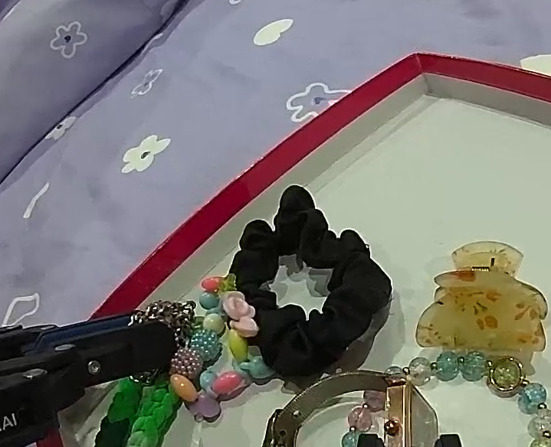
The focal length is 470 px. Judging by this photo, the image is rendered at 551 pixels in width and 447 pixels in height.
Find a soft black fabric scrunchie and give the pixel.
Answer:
[313,292]

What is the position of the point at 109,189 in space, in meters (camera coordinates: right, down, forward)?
(-0.130, -0.031, 0.353)

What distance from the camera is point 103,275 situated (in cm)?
28.3

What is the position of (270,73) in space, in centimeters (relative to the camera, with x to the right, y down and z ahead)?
(-0.9, -11.6, 35.5)

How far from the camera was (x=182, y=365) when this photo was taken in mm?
189

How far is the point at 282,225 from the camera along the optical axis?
0.202 meters

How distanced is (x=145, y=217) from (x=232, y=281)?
0.397 ft

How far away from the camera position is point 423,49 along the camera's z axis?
29.3 centimetres

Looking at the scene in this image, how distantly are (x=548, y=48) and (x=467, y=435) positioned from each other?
24.2 cm

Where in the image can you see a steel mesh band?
[283,442]

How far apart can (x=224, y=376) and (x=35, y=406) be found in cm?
8.0

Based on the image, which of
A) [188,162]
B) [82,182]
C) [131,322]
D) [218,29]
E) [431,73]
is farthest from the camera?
[218,29]

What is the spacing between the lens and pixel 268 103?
326 millimetres

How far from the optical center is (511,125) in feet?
0.725

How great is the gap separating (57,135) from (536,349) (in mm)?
546

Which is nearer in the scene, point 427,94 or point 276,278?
point 276,278

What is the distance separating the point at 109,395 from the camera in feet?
0.697

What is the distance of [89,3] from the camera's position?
51.4cm

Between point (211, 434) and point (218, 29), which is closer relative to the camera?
point (211, 434)
